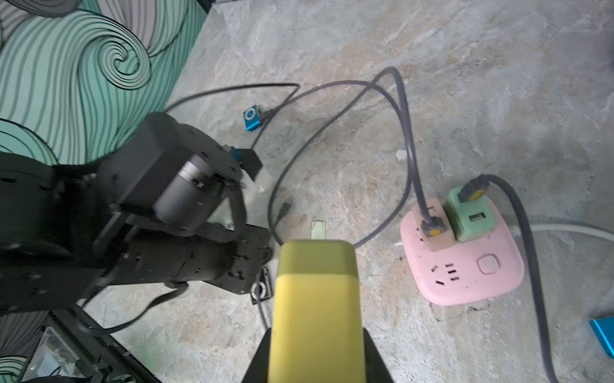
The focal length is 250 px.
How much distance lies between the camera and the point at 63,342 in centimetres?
45.9

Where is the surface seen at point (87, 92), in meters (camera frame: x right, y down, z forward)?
(-0.429, -0.181, 0.511)

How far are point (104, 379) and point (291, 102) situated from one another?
506mm

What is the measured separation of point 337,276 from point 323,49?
46.4cm

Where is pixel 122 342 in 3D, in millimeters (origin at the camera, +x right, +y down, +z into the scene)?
(-302, 232, 415)

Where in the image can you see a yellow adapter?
[316, 319]

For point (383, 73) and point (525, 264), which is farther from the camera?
point (383, 73)

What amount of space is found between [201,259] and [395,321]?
21.4 cm

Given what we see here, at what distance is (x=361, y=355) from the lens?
65 mm

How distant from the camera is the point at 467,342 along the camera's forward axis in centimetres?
24.4

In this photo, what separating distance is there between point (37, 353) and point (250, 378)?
0.688 m

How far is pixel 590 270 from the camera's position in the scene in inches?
8.91

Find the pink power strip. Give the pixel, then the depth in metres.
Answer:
(464,265), 0.240 metres

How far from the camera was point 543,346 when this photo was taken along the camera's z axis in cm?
21.7

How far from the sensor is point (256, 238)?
0.868ft

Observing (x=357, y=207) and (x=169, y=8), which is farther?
(x=169, y=8)

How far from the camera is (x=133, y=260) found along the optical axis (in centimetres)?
17.6

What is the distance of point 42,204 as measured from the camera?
0.478 ft

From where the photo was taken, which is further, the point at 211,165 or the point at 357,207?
the point at 357,207
